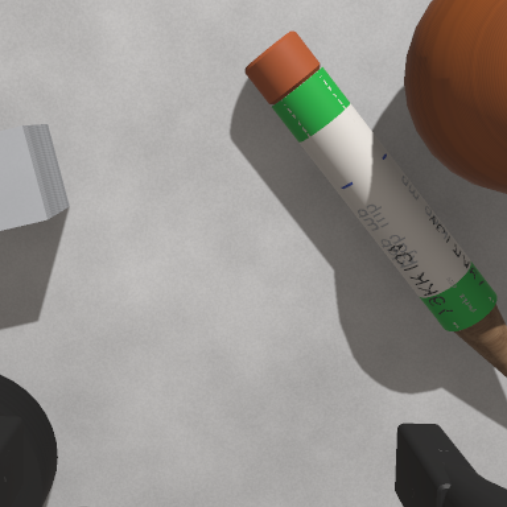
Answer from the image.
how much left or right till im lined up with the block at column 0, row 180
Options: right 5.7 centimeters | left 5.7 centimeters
left 5.7 centimeters
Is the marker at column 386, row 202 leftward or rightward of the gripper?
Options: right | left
right
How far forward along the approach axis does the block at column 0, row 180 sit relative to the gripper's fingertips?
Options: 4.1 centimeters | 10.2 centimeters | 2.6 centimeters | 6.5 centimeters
4.1 centimeters
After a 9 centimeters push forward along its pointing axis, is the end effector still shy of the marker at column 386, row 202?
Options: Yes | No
No
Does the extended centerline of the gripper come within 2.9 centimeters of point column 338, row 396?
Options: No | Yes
No
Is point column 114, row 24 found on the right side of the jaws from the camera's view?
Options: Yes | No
No
